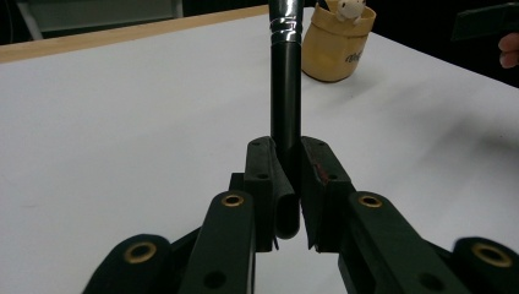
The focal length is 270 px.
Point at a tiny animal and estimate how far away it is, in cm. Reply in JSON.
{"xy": [350, 11], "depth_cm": 27.3}
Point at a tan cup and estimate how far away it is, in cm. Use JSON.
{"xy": [334, 42], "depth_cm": 30.3}
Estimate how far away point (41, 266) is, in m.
0.15
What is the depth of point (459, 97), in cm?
35.6
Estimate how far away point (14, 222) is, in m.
0.16
